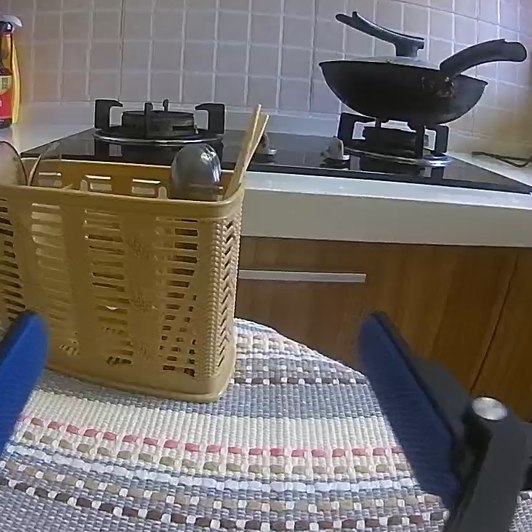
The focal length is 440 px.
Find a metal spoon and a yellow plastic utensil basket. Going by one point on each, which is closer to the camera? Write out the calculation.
Metal spoon: at (197, 170), depth ≈ 28.5 cm
Yellow plastic utensil basket: at (126, 270), depth ≈ 25.3 cm
Comparison: 25.3 < 28.5
Closer: yellow plastic utensil basket
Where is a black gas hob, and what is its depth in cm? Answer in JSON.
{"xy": [403, 148], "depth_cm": 66.3}
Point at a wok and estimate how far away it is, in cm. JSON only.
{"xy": [383, 87], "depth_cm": 61.1}
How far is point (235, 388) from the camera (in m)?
0.290
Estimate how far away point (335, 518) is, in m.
0.180
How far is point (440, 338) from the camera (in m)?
0.487
